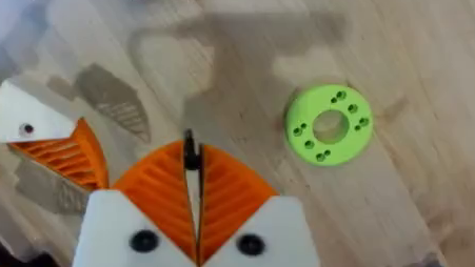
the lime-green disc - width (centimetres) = 9
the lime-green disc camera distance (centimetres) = 41
